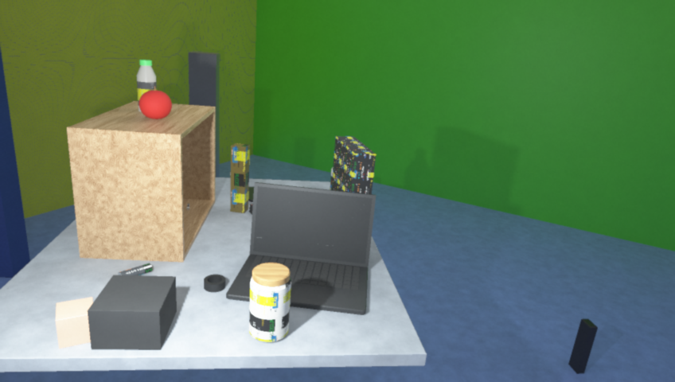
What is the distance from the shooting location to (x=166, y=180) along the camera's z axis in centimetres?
107.7

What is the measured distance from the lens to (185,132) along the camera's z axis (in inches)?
42.95

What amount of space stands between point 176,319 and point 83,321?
0.165 meters

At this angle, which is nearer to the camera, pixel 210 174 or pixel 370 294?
pixel 370 294

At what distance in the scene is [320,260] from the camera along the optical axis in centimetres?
118.1

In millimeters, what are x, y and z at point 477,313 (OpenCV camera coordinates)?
(745, 656, 2480)

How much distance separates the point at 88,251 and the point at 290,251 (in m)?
0.485

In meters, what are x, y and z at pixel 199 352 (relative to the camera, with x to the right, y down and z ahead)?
(-0.248, 0.290, 0.834)

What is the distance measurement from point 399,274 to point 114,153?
2.075 metres

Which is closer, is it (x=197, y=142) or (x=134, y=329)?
(x=134, y=329)

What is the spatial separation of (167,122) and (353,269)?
0.596 m

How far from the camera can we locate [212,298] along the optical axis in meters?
1.002

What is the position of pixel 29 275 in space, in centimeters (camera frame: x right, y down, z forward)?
(-68.1, 18.8, 103.0)

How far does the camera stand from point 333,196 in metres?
1.155

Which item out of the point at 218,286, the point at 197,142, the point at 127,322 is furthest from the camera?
the point at 197,142

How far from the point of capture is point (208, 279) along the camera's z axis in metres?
1.051

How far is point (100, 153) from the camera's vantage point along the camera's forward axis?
1.048 m

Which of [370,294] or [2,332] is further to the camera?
[370,294]

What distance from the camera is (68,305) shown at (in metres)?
0.837

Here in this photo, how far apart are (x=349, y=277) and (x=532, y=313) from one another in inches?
71.09

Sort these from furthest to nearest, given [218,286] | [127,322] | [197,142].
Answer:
1. [197,142]
2. [218,286]
3. [127,322]

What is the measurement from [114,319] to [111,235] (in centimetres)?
36.4

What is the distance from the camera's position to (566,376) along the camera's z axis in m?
2.053
